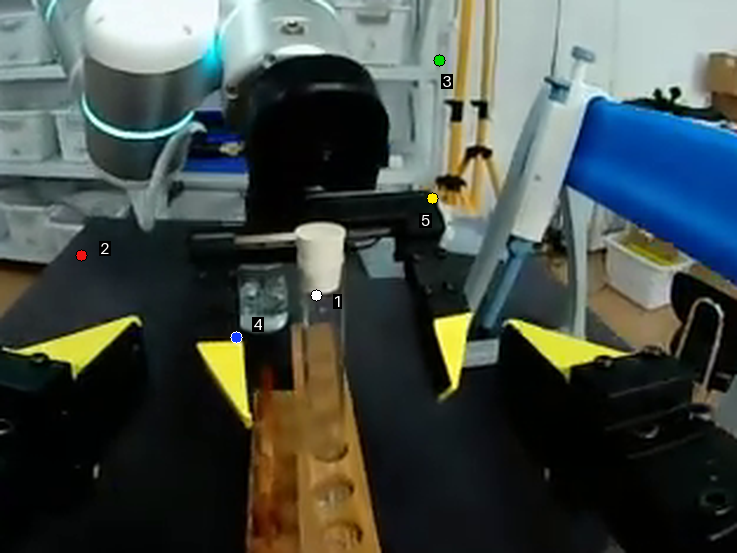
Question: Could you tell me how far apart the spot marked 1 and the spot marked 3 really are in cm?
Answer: 179.5

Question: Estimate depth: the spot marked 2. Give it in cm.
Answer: 62.1

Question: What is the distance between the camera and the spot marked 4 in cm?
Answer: 21.5

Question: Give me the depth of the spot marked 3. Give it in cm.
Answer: 177.5

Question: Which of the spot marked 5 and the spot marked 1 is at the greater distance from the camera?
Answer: spot marked 5

